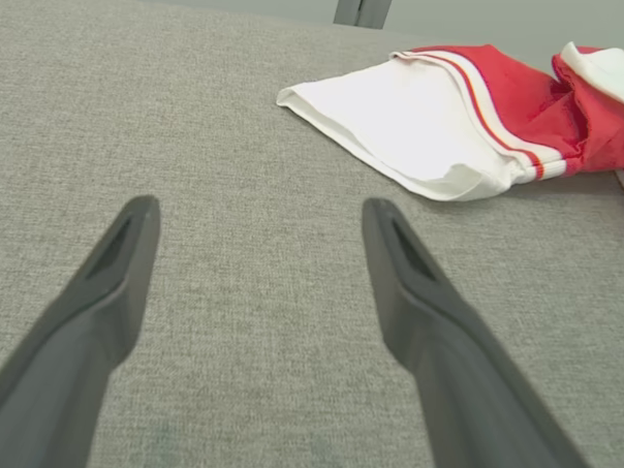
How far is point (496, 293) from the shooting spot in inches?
8.63

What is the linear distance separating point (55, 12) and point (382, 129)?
24.6 cm

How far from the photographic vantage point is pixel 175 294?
0.18 meters

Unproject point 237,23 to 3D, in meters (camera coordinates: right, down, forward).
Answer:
(-0.056, -0.161, 0.368)

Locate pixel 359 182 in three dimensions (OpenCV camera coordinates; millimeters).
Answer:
(23, -25, 248)

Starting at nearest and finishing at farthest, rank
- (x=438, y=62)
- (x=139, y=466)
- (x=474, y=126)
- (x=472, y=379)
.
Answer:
(x=472, y=379)
(x=139, y=466)
(x=474, y=126)
(x=438, y=62)

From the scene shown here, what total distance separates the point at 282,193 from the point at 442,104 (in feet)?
0.40

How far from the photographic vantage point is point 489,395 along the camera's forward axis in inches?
2.72

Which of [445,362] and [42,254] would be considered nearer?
[445,362]

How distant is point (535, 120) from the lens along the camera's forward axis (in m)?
0.28

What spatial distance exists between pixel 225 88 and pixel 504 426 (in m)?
0.25

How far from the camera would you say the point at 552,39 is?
2.548ft

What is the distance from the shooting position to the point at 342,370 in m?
0.18

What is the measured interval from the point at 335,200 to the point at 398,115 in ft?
0.26

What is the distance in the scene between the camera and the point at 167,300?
0.593 feet

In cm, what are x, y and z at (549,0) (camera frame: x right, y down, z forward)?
(33.8, -33.4, 73.1)

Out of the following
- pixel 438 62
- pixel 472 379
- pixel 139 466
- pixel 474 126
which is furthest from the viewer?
pixel 438 62

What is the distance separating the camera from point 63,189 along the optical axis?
203mm

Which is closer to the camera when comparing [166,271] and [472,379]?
[472,379]

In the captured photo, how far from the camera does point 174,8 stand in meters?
0.37

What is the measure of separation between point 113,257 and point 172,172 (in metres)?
0.15

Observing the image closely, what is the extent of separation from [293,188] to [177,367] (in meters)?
0.10

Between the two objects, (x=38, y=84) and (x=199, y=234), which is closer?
(x=199, y=234)
